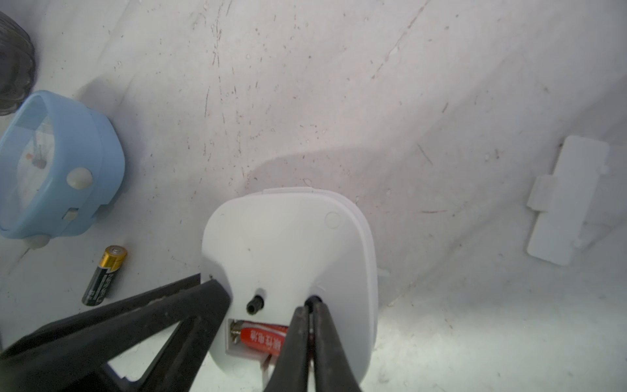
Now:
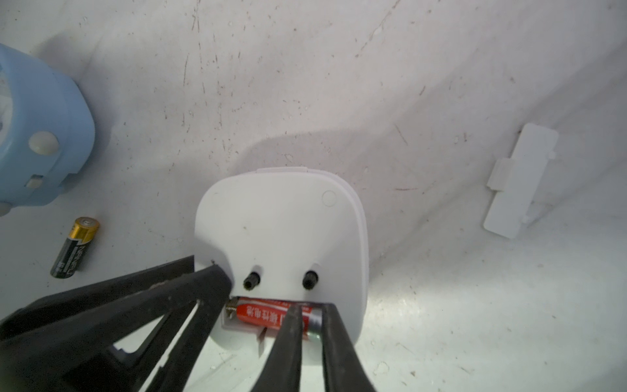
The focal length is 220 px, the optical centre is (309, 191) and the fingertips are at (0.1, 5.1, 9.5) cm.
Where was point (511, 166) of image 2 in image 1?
[555, 184]
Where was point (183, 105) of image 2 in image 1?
[204, 135]
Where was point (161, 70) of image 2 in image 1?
[185, 104]
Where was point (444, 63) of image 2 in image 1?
[467, 77]
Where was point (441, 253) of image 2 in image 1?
[479, 282]
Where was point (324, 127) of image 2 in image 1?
[342, 150]
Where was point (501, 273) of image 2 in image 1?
[554, 306]
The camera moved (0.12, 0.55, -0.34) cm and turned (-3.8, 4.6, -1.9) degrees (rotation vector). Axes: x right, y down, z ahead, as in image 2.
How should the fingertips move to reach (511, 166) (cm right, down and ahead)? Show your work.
Match in image 1: (555, 184)
Lens distortion: small, but non-square pixels can throw off triangulation
Depth ≈ 11.9 cm
Right of the camera = (x - centre x) × depth / focal length = (511 - 309) × 11.9 / 220 = 10.9 cm
Down from the camera = (y - centre y) × depth / focal length = (166 - 191) × 11.9 / 220 = -1.4 cm
Offset = (right, down, depth) - fingertips = (10.9, -1.4, 11.9) - (0.1, 5.1, 9.5) = (10.8, -6.5, 2.4) cm
If I closed now, would that point be between the fingertips? no
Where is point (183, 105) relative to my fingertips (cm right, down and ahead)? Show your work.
Match in image 1: (204, 135)
Lens distortion: small
With the camera's turn undone = (204, 135) rotated by (3.8, -4.6, 1.9) degrees = (181, 112)
Disparity in y = 112 - 105 = 7 px, too small to triangulate
Depth ≈ 16.0 cm
Right of the camera ≈ -9.2 cm
Down from the camera ≈ -5.9 cm
Offset = (right, down, depth) - fingertips = (-9.2, -5.9, 16.0) - (0.1, 5.1, 9.5) = (-9.3, -11.0, 6.5) cm
If I closed now, would that point be between the fingertips? no
